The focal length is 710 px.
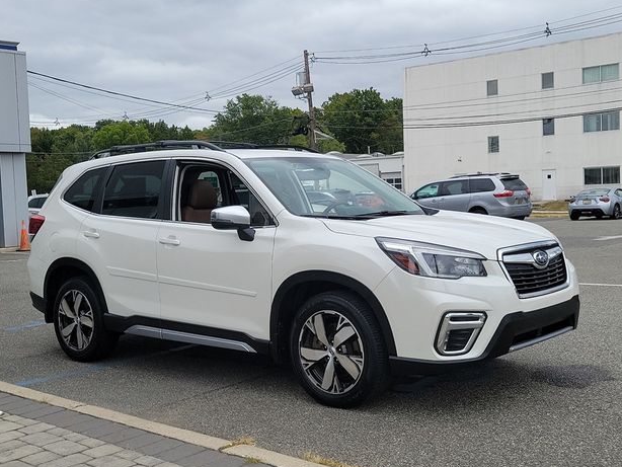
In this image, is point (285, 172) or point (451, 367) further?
point (285, 172)

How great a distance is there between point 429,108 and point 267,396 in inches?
2006

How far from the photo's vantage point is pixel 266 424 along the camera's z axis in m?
4.75

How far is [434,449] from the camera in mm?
4168

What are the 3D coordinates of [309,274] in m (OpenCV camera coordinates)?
(-0.01, 0.28, 4.95)

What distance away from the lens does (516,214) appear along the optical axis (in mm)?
22320

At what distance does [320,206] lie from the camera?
5439 mm

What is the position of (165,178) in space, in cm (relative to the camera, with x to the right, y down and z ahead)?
(-125, -47, 613)

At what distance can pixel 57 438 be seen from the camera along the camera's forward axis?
4479 millimetres

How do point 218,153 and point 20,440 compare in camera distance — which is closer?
point 20,440

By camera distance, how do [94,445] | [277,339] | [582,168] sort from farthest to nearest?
[582,168]
[277,339]
[94,445]

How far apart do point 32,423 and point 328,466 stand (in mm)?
2164

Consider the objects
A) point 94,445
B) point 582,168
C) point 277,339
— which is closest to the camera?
point 94,445

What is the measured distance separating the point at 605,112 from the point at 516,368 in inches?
1772

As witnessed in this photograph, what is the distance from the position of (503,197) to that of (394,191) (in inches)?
650

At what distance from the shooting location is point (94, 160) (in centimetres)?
691

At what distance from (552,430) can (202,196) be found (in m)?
3.37

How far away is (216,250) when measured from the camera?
216 inches

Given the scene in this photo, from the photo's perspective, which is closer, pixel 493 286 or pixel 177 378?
pixel 493 286

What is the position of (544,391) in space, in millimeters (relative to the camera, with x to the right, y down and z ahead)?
(1700, 1151, 5205)

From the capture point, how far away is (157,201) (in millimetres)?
6130

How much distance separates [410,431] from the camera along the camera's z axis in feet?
14.7

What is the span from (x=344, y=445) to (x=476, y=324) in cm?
110
